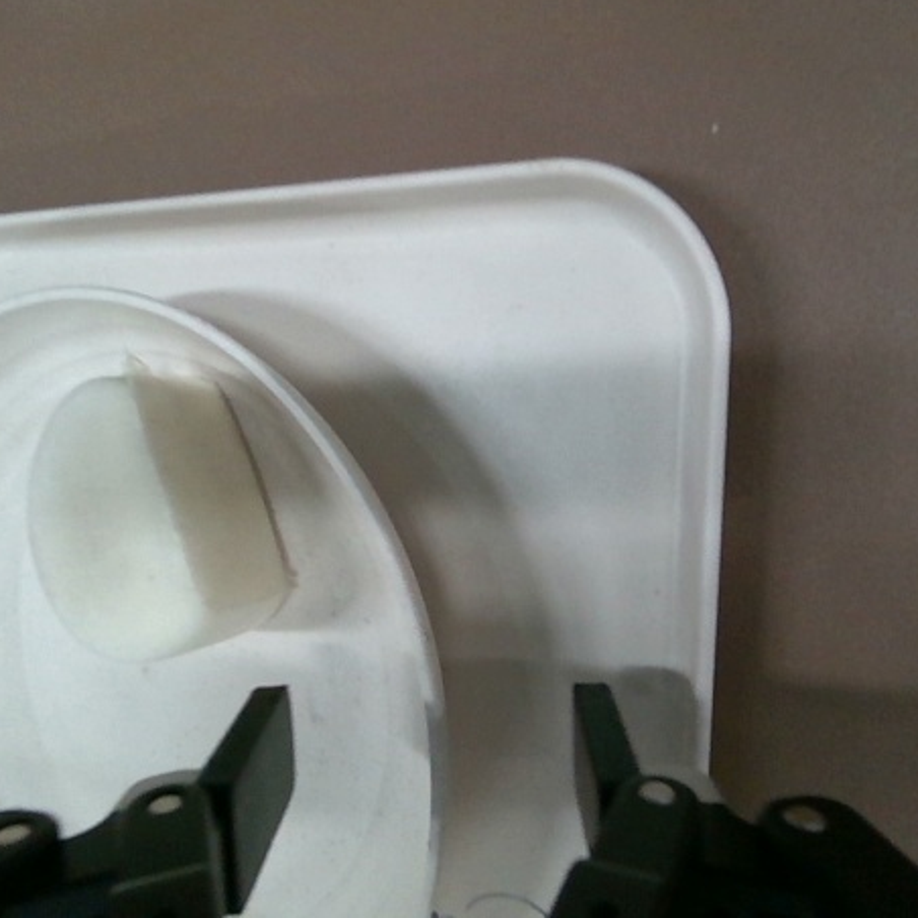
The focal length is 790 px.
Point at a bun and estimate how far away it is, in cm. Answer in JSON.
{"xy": [161, 520], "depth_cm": 16.4}
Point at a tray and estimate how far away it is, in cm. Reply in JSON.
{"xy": [581, 330], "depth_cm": 16.2}
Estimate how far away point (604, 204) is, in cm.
15.9
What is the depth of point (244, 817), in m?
0.126
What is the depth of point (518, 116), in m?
0.168
